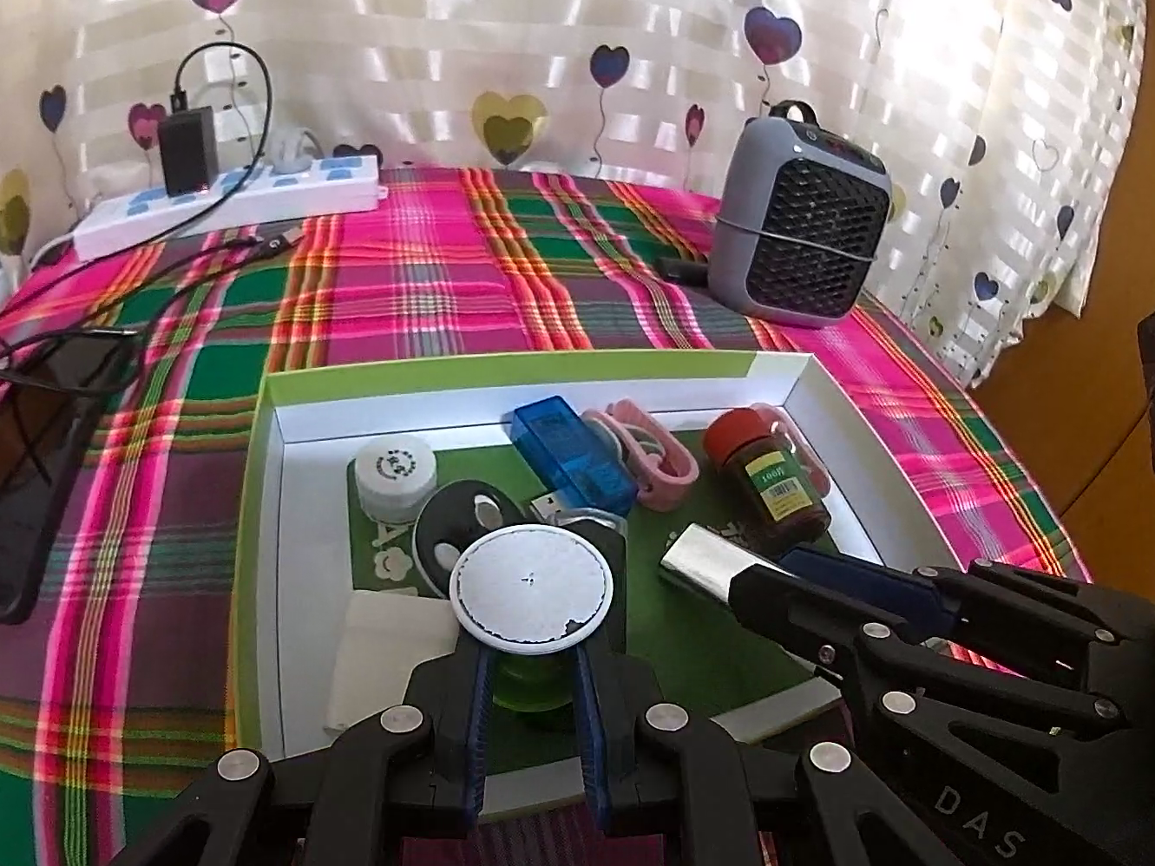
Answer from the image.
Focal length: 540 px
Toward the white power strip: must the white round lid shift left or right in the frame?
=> left
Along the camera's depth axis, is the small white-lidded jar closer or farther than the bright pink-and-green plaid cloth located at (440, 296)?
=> closer
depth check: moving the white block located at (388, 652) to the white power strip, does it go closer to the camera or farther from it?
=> farther
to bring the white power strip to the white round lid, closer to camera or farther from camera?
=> closer
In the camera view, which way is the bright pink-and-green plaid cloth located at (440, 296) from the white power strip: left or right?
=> right
